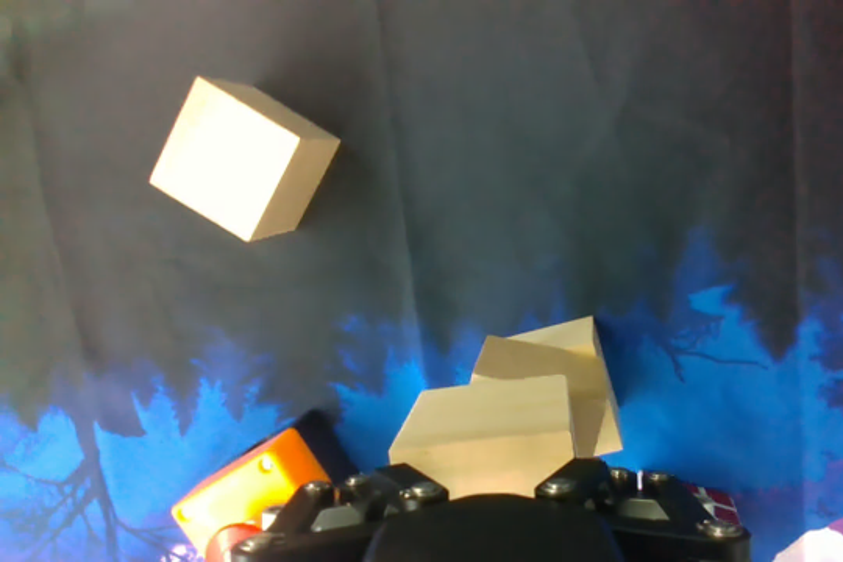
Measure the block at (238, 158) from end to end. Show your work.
Physical span ≈ 7.8 cm
Edges: (175, 125), (311, 197)
Apparent span = √((311 - 175)² + (197 - 125)²) = 154 px
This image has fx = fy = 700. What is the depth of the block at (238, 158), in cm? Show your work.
Depth = focal length · physical span / apparent span = 700 · 7.8 / 154 = 35.5 cm
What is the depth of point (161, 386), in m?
0.447
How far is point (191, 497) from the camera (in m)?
0.390
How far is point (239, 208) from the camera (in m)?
0.358
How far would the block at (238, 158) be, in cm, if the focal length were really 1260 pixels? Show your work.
Depth = focal length · physical span / apparent span = 1260 · 7.8 / 154 = 63.8 cm
